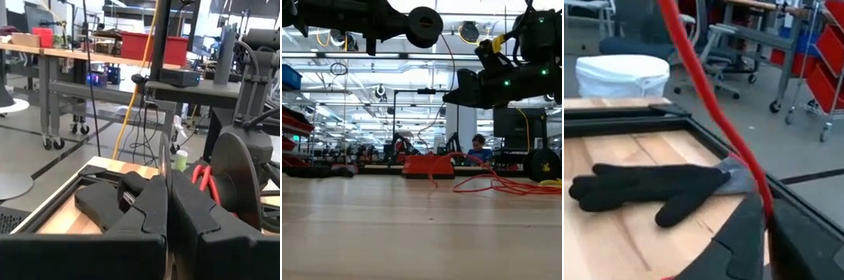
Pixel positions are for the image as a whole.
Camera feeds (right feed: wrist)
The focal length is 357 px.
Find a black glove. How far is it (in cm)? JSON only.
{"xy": [649, 184], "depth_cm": 40.9}
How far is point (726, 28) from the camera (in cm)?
331.7
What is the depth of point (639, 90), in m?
1.58
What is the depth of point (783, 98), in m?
3.47
